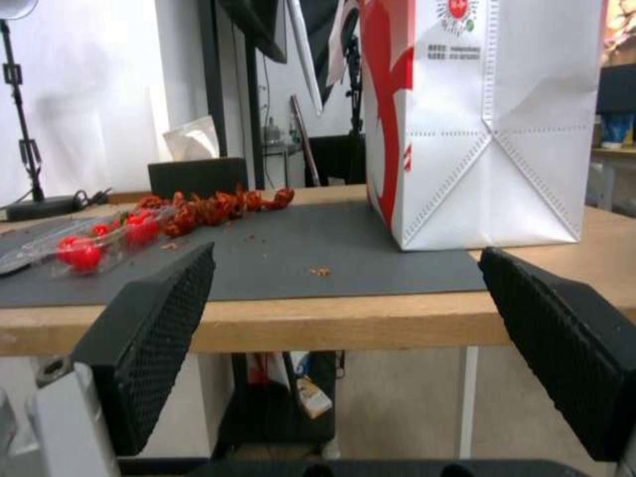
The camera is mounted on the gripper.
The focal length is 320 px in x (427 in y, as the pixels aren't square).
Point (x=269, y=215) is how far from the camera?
About 59.1cm

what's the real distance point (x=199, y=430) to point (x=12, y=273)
About 87.4cm

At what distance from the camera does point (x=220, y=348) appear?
About 25.4cm

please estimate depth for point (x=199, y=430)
About 112.4cm

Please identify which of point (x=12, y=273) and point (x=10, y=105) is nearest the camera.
Point (x=12, y=273)

